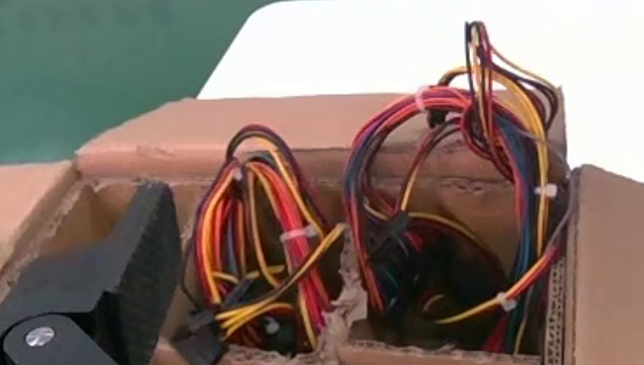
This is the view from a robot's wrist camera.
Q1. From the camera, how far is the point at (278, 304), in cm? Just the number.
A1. 32

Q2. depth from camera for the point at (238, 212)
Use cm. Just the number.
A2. 36

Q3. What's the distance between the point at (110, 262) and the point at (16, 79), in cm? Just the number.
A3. 257

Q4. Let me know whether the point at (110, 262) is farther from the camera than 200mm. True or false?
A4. false

